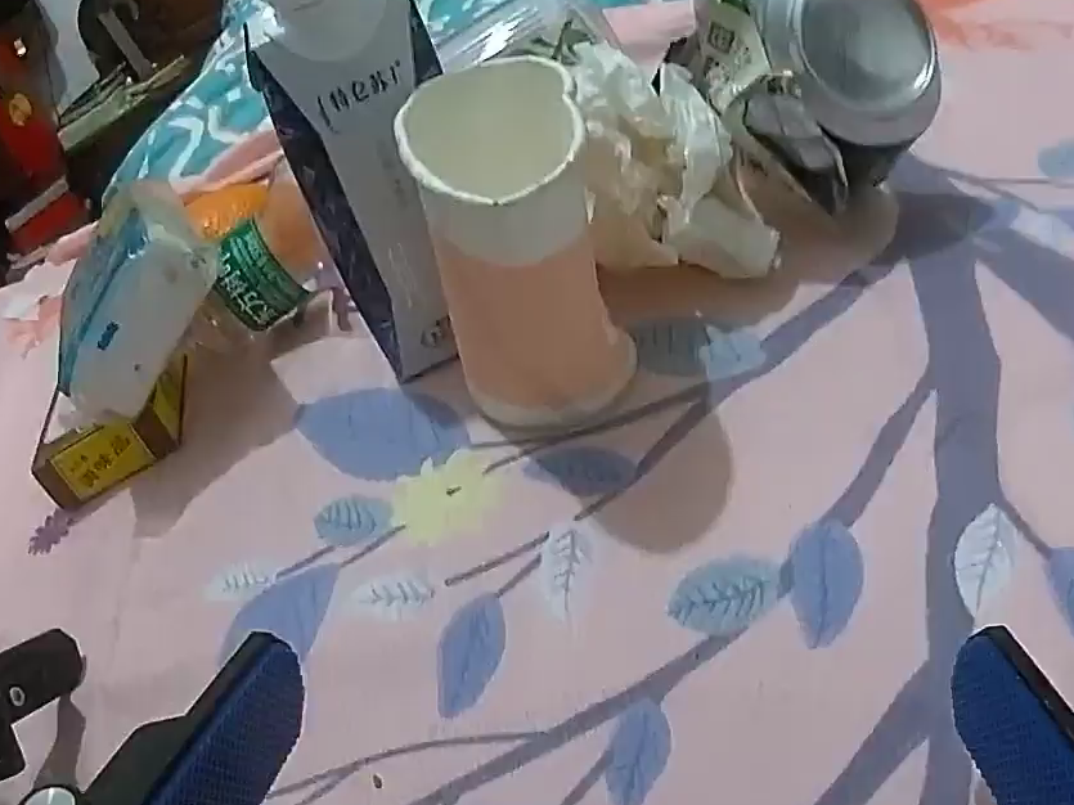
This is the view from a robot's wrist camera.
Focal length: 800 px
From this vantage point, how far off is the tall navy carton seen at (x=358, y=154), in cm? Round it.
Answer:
20 cm
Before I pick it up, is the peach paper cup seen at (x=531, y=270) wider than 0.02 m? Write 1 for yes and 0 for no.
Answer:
1
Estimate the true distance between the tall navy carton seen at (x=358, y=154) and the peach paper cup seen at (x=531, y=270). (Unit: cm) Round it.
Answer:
7 cm
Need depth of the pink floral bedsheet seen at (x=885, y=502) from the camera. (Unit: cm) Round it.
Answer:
17 cm
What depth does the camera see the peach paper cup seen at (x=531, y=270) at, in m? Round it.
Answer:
0.18 m
